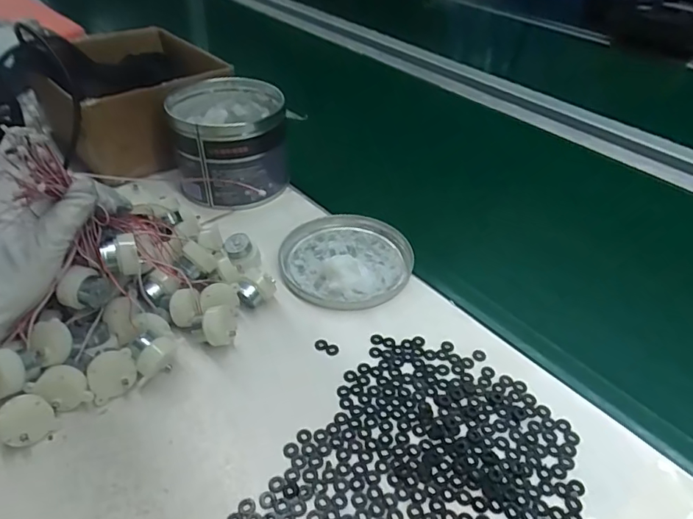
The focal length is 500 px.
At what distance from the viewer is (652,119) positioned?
47.67 inches

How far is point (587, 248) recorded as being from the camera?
1104mm

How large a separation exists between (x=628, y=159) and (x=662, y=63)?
2.045 ft

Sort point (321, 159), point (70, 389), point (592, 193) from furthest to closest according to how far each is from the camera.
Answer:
point (321, 159)
point (592, 193)
point (70, 389)

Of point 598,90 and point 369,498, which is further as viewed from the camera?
point 598,90

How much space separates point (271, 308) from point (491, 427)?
21.0 centimetres

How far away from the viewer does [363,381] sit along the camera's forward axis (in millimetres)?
389

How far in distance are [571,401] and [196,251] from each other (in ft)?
1.05

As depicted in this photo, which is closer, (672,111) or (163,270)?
(163,270)

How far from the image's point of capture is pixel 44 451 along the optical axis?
34.1 centimetres

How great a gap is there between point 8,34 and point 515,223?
983 millimetres

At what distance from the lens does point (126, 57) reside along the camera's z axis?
675mm

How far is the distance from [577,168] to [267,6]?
0.78 m

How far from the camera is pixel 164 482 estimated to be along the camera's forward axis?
1.068 feet

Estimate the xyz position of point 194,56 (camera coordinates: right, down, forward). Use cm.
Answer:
(-19.3, -25.8, 63.5)

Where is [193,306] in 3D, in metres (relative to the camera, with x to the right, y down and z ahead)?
(-0.126, 0.039, 0.411)

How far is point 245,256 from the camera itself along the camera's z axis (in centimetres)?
47.4

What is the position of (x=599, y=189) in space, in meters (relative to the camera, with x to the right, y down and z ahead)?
(0.518, -0.144, 1.021)

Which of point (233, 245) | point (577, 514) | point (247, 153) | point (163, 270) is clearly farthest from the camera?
point (247, 153)

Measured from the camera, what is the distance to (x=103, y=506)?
1.022 feet

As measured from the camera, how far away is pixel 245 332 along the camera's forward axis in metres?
0.43

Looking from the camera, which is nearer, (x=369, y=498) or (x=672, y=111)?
(x=369, y=498)

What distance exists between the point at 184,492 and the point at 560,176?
0.97 meters
